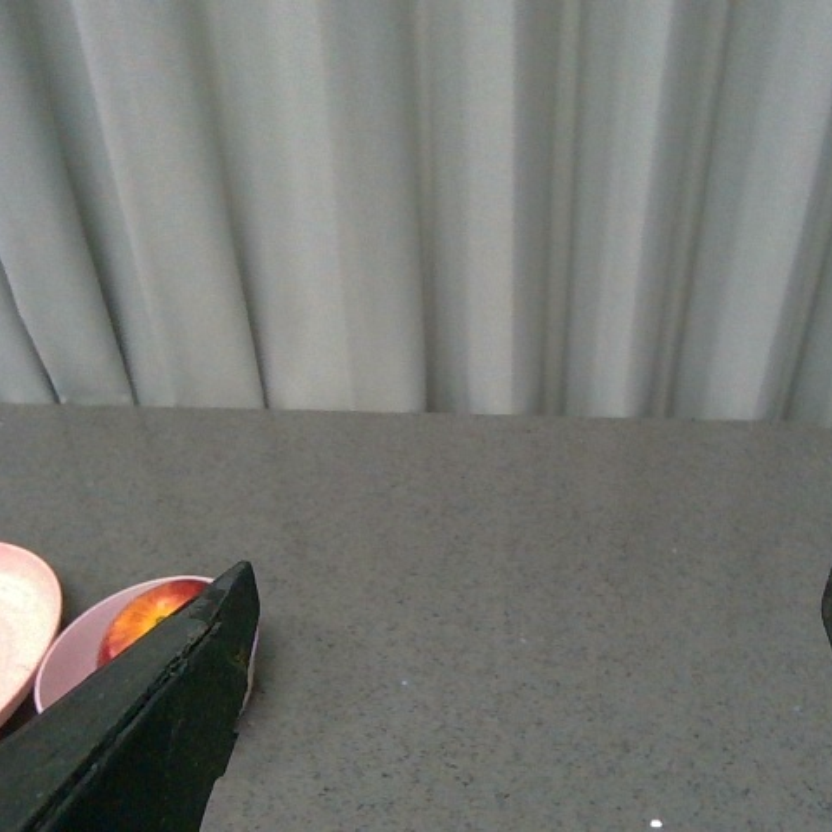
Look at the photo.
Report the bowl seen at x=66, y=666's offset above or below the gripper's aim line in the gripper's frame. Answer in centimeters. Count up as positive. -25.4
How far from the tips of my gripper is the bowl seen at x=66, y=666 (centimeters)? 40.5
